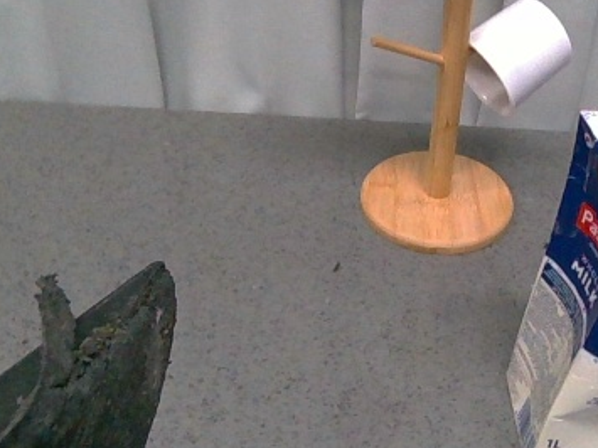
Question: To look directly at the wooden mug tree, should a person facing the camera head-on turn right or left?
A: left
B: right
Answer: A

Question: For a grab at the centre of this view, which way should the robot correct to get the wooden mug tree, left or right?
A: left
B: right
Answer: B

